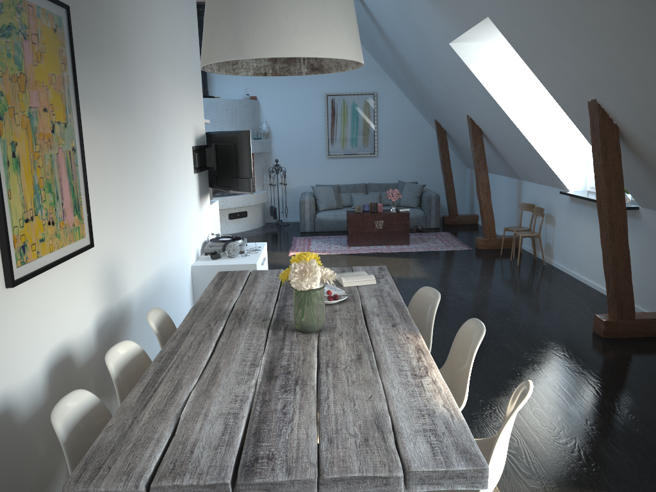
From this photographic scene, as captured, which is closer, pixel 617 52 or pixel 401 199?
pixel 617 52

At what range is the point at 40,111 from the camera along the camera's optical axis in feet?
7.96

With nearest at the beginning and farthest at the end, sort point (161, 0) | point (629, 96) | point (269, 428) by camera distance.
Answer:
1. point (269, 428)
2. point (629, 96)
3. point (161, 0)

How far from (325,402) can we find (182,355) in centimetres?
75

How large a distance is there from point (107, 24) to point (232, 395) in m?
2.46

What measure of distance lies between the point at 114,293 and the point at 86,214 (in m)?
0.60

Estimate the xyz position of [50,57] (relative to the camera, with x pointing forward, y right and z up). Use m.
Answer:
(2.53, -1.23, 0.84)

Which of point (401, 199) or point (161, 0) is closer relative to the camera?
point (161, 0)

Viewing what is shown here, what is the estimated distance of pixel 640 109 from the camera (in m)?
3.78

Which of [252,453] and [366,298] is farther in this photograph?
[366,298]

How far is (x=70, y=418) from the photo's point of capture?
1.93 meters

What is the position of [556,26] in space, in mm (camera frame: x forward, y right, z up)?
(3882, 1561, 1499)

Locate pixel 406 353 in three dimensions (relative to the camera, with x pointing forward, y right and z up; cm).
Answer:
(230, 32, -44)

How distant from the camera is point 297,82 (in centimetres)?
1059

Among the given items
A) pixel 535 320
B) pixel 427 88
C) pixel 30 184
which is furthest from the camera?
pixel 427 88

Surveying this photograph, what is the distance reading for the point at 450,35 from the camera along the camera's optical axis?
5877 mm

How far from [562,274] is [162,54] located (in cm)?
488

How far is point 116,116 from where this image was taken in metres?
3.43

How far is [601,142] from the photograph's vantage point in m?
4.25

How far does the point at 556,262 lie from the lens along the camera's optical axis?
6901 mm

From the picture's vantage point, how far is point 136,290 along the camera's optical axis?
3.68 metres

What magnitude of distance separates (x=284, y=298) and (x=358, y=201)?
7.13 m

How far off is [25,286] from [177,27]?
3.41 m
